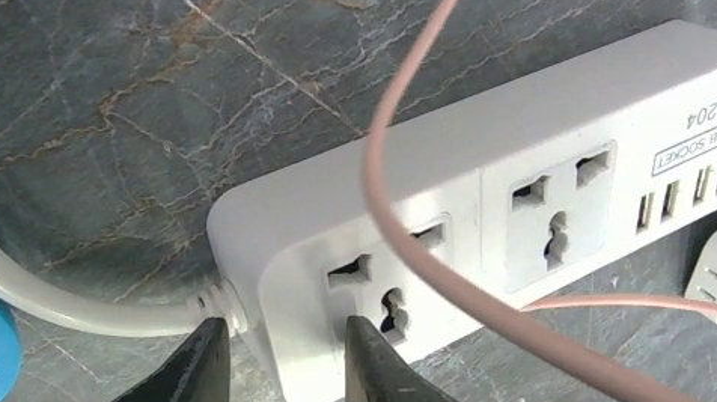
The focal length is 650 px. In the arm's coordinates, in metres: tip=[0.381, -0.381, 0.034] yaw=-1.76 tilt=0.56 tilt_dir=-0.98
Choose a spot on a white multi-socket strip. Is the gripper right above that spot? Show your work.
White multi-socket strip: pixel (555, 172)
Where the gripper would land: (283, 331)
Gap right in the picture ≈ 0.068 m
Gap up in the picture ≈ 0.030 m
Picture right, in the arm's axes = (cos(yaw), sin(yaw)) = (cos(-1.76), sin(-1.76)) = (-0.188, -0.982)
Picture up, in the arm's axes = (-sin(yaw), cos(yaw)) = (0.982, -0.188)
Move = gap right × picture right + gap up × picture up = 0.068 × (-0.188, -0.982) + 0.030 × (0.982, -0.188) = (0.017, -0.072) m
Goal = tip + move = (0.381, -0.381) + (0.017, -0.072) = (0.398, -0.453) m
Length of the move = √(0.017² + (-0.072)²) = 0.074 m
Lined up (within 0.02 m)? 0.074 ≥ 0.02, so no
